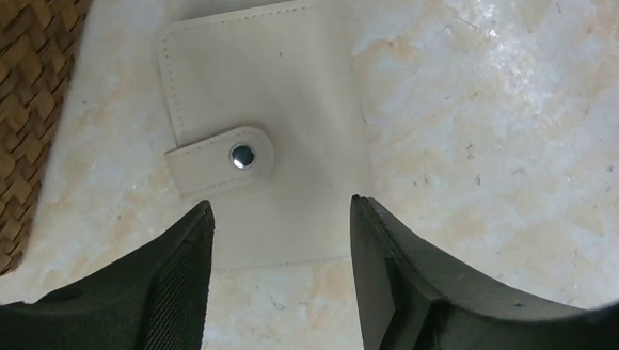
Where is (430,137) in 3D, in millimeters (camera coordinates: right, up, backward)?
(51, 16, -198)

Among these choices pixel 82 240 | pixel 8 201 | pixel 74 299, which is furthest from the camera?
pixel 82 240

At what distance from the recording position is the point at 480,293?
0.085 m

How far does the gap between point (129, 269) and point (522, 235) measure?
17.8cm

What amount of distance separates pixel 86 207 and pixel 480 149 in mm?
180

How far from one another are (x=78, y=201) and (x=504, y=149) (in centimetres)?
19.3

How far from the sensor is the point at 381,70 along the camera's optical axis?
0.190m

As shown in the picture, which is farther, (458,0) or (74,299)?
(458,0)

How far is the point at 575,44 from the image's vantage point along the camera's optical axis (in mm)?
186

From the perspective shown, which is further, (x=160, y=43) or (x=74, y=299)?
(x=160, y=43)

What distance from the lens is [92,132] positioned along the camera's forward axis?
0.202m

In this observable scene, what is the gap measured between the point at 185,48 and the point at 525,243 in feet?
0.562

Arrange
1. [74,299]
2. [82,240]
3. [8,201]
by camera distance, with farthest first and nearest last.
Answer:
[82,240], [8,201], [74,299]

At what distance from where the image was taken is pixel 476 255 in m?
0.214

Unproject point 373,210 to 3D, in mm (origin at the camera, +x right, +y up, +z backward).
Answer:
(19, -11, -142)

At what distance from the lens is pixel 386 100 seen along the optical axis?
194 millimetres

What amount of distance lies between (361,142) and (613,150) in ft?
0.347

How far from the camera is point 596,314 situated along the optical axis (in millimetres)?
40

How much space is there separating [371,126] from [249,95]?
54mm

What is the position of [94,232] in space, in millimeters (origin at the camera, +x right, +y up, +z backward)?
(-103, -27, -216)

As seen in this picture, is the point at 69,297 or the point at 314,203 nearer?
the point at 69,297

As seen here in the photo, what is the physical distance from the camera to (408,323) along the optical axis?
84 millimetres

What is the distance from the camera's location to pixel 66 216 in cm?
21.4
